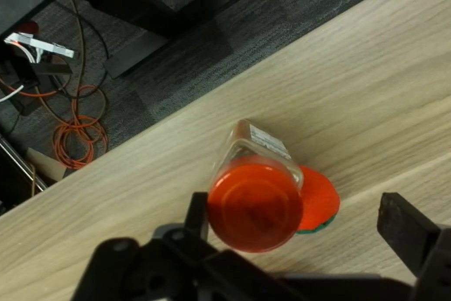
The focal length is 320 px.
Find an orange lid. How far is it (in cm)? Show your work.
Location: (255, 203)
Edges: (212, 225), (295, 184)
Size in pixels = sqrt((295 - 212)^2 + (225 - 184)^2) = 93 px
Actual size ≈ 4.2 cm
Distance = focal length * actual size / size in pixels = 320 * 4.2 / 93 = 14.5 cm
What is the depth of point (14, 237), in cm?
27.7
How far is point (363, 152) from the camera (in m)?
0.242
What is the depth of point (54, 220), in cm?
27.0
